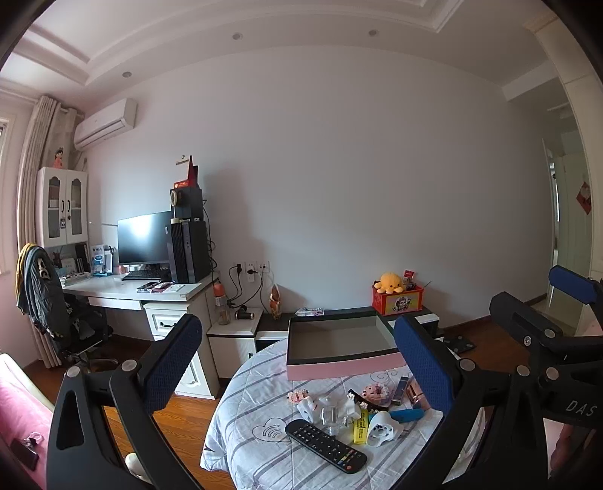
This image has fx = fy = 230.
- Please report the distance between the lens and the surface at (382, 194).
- The z-distance from the camera to the surface at (382, 194) is 154 cm.
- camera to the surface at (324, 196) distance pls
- Along the camera's viewing axis, the surface at (324, 196) is 155 cm out.
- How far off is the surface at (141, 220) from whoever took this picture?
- The estimated depth of the surface at (141, 220) from the camera is 141 cm.
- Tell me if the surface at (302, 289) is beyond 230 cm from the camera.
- No
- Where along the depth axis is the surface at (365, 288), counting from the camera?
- The distance between the lens and the surface at (365, 288) is 161 cm.
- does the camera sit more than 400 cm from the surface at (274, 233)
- No
